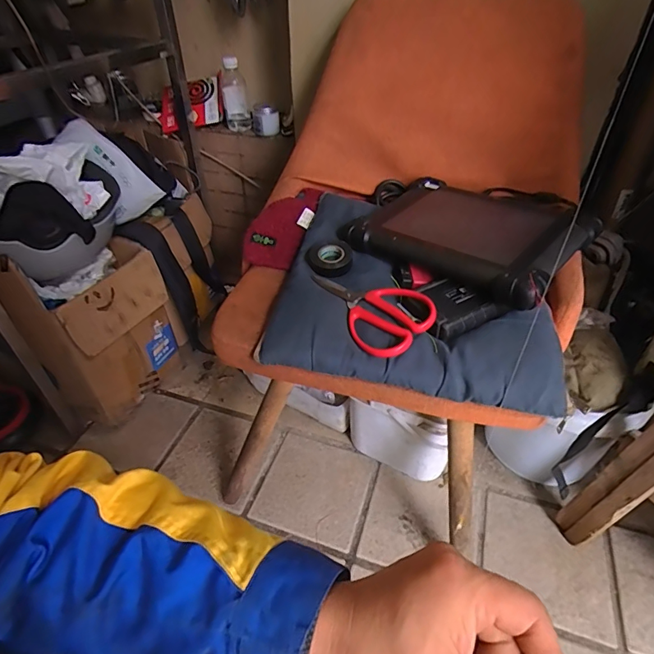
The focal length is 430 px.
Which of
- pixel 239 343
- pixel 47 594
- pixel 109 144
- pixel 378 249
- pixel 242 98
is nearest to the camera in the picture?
pixel 47 594

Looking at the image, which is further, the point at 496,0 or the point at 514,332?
the point at 496,0

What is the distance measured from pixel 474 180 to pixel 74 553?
2.433 ft

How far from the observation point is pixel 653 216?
85.6 centimetres

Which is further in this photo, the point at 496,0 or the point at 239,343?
the point at 496,0

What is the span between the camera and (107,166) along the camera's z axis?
818 millimetres

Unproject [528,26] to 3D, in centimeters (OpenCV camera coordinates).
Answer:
(31.1, -46.3, 66.2)

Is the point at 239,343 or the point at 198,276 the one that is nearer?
the point at 239,343

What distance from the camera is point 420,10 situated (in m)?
0.706

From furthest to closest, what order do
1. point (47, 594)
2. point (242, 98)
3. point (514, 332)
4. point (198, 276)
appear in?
point (198, 276) > point (242, 98) > point (514, 332) > point (47, 594)

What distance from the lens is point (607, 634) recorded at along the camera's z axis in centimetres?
66.2

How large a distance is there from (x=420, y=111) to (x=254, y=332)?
0.473m

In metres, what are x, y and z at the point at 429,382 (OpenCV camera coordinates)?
(0.118, 0.063, 0.491)

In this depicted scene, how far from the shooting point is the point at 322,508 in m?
0.813

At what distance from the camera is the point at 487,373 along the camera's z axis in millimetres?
479

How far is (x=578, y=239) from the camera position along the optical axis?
553 mm

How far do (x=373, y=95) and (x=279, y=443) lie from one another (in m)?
0.696

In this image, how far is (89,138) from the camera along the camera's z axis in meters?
0.774

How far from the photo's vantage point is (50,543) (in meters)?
0.275

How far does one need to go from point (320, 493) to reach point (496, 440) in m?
0.367

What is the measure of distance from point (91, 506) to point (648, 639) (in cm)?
82.5

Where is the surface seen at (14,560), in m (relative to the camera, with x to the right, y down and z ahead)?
(-0.193, 0.144, 0.265)

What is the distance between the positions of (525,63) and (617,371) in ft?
1.634
